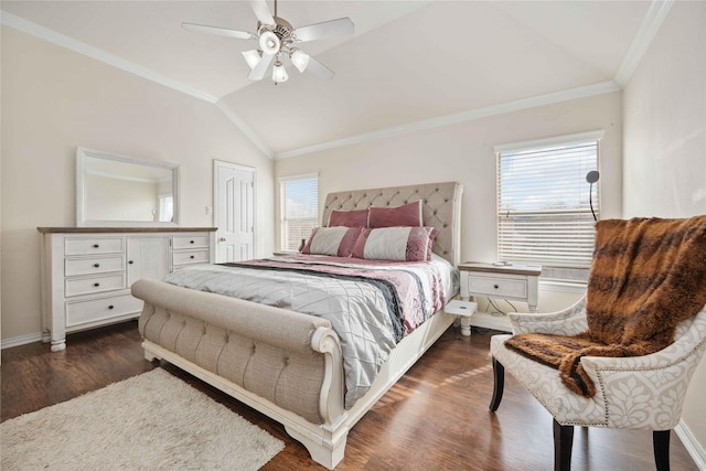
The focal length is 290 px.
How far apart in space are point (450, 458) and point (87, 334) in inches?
138

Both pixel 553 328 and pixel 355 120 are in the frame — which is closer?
pixel 553 328

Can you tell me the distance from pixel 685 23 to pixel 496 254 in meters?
2.11

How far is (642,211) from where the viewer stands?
212 centimetres

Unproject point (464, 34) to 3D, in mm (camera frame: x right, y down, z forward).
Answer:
(973, -1745, 2555)

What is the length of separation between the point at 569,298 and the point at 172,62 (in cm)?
489

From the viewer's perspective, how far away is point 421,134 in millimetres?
3650

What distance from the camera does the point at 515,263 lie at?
305cm

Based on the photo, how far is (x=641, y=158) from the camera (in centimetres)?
214

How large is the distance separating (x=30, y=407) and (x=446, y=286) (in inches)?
118

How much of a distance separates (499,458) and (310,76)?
12.3ft

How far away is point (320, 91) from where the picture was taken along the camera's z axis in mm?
3607

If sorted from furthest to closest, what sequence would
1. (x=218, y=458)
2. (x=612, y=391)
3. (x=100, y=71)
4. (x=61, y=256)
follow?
1. (x=100, y=71)
2. (x=61, y=256)
3. (x=218, y=458)
4. (x=612, y=391)

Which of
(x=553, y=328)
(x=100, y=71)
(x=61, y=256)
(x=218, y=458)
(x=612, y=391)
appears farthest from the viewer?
(x=100, y=71)

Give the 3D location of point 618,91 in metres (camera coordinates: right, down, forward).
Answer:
(2.35, -1.28, 2.61)

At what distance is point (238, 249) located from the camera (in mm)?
4668

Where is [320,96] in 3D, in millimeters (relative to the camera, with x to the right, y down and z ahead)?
(-408, -1742, 3684)

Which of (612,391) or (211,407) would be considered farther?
(211,407)

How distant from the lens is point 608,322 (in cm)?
139

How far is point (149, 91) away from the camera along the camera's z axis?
11.7ft

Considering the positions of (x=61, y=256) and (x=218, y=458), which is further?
(x=61, y=256)

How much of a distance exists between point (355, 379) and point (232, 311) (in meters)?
0.70

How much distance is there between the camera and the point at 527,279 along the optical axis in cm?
257
